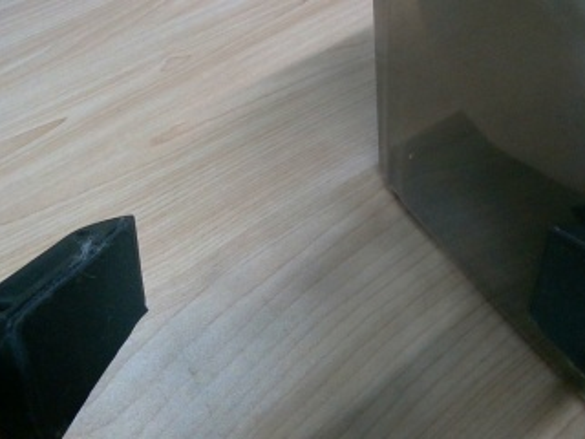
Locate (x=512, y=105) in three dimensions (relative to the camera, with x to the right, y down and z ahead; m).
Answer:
(0.052, -0.027, 0.093)

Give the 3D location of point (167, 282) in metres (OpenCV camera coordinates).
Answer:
(-0.053, 0.027, 0.168)

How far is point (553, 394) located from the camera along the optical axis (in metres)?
0.130

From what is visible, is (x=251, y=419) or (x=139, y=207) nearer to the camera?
(x=251, y=419)

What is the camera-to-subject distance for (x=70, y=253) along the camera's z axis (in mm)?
73

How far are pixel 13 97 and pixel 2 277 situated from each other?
133 millimetres

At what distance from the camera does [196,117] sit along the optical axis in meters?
0.222

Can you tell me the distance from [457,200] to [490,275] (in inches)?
1.17

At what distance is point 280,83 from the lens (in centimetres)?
23.0

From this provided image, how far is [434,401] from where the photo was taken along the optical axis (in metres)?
0.133

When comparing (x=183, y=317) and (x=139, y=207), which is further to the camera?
(x=139, y=207)

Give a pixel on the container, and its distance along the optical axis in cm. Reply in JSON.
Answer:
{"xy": [496, 138], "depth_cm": 10.3}

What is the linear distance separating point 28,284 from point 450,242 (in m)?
0.137

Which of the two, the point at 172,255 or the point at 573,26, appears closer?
the point at 573,26

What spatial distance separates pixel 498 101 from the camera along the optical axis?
3.81 inches

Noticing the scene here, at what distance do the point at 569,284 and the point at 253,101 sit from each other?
0.184 m

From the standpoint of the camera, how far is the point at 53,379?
0.063 metres

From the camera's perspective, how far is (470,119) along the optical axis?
0.356 ft
